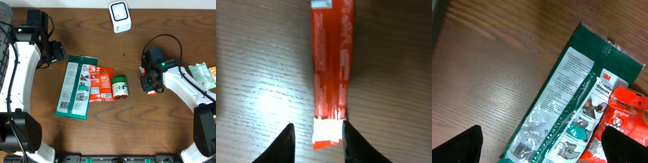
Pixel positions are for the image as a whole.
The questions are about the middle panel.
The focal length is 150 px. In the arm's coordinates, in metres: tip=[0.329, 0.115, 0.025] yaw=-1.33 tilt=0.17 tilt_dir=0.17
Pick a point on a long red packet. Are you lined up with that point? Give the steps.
Long red packet: pixel (330, 67)
Spot straight below the gripper: (314, 116)
Offset right in the picture ~ 0.011 m
Offset up in the picture ~ 0.040 m
Picture right, in the arm's axes = (cos(yaw), sin(yaw)) = (cos(-1.33), sin(-1.33)) = (0.238, -0.971)
Picture up, in the arm's axes = (-sin(yaw), cos(yaw)) = (0.971, 0.238)
Move = offset right * picture right + offset up * picture up = 0.011 * (0.238, -0.971) + 0.040 * (0.971, 0.238) = (0.041, -0.001) m
Target = tip + move = (0.329, 0.115) + (0.041, -0.001) = (0.370, 0.114) m
Distance to move = sqrt(0.041**2 + (-0.001)**2) = 0.041 m
Lined up (within 0.02 m)? 0.041 >= 0.02, so no
